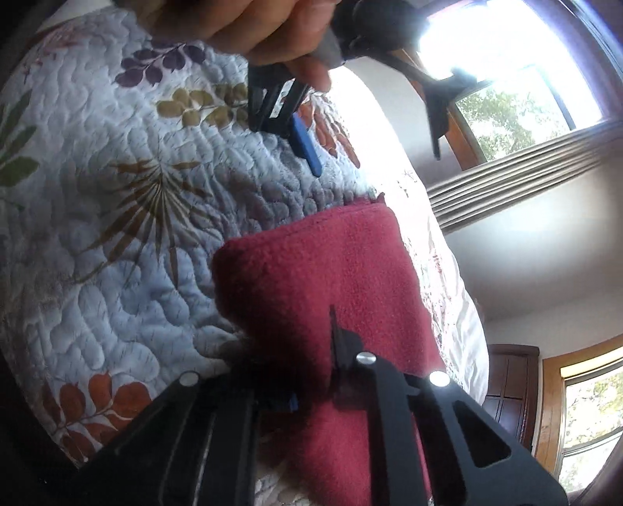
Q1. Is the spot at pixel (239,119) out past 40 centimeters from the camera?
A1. no

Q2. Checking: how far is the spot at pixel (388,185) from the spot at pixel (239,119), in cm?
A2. 78.0 centimeters

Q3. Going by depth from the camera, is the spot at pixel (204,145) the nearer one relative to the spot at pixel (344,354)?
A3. no

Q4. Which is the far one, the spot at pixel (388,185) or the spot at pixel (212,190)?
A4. the spot at pixel (388,185)

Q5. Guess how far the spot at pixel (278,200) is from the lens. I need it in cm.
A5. 20.3 centimeters

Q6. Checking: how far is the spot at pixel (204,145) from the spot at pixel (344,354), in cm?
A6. 17.8 centimeters

